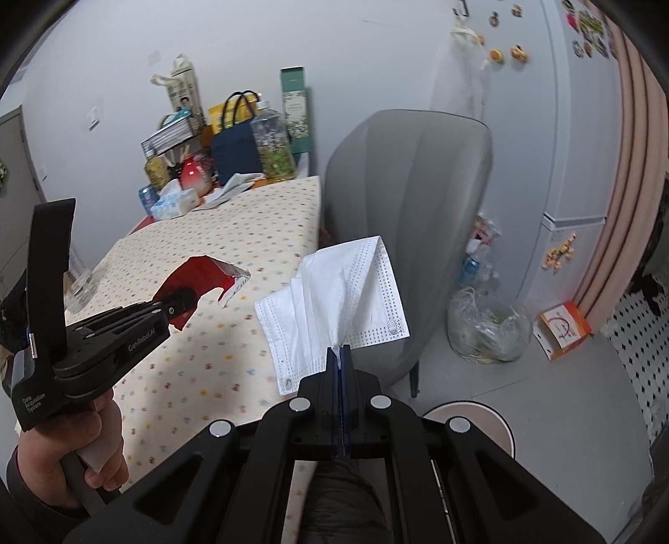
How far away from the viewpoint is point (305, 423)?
7.3cm

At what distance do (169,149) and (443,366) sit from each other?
1402 millimetres

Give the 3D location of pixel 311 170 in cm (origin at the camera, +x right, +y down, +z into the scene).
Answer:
(-9.7, -49.9, 102.0)

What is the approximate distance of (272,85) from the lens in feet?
2.47

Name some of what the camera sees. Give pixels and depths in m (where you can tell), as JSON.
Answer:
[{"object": "round bin", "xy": [489, 424], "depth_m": 0.416}, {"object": "plastic bag", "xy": [487, 327], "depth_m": 0.815}, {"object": "white face mask", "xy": [335, 310], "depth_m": 0.140}, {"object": "fridge", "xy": [586, 147]}]

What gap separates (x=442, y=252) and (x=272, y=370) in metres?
0.30

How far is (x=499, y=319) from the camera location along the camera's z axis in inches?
32.15

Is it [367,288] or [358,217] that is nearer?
[367,288]

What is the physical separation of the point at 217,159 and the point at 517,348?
1186 millimetres

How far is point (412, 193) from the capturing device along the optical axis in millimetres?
513

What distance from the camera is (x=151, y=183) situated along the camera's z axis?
729 millimetres

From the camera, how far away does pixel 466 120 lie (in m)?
0.35

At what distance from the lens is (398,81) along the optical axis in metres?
0.76

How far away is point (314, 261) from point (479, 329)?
34.63 inches

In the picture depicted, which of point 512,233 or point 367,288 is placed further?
point 512,233

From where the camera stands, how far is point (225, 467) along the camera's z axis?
0.05 meters

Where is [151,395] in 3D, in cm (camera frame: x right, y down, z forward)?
(-20.2, 12.0, 21.3)

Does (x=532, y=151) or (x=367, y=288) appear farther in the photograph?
(x=532, y=151)
